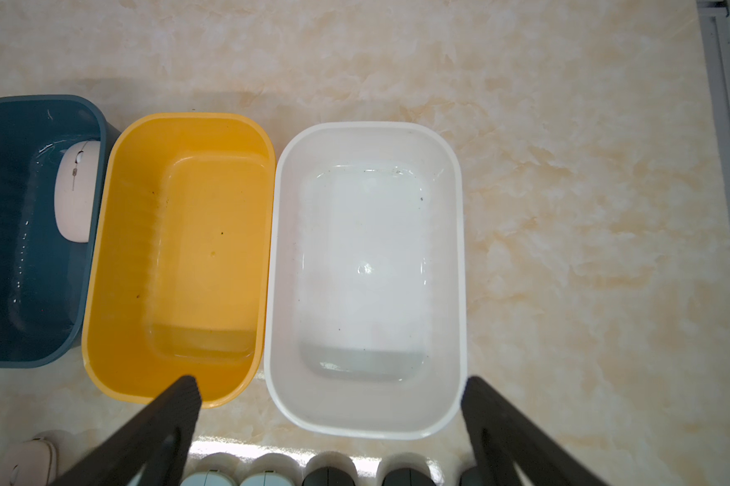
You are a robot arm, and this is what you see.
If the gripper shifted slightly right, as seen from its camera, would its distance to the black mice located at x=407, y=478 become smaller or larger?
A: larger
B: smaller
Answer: B
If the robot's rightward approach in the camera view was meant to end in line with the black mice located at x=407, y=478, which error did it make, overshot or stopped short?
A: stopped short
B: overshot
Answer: A
